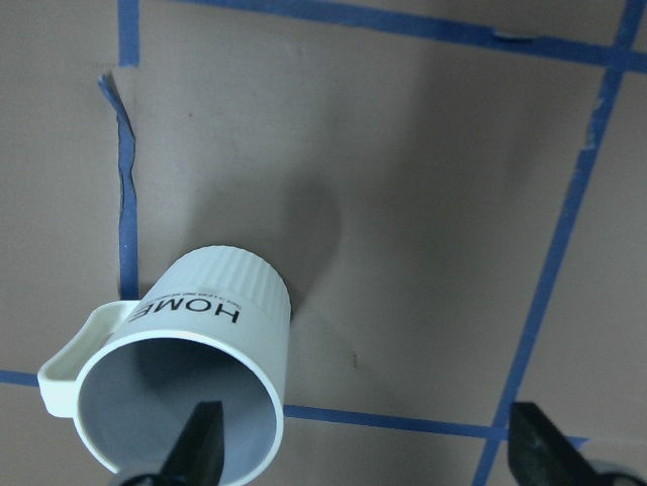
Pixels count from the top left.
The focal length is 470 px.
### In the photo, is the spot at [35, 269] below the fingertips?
no

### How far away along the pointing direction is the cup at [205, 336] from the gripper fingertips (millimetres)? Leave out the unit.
18

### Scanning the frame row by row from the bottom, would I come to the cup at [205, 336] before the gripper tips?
no

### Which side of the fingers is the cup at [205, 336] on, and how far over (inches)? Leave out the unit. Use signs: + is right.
-2.3

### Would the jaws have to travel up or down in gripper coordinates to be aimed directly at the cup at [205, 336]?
up

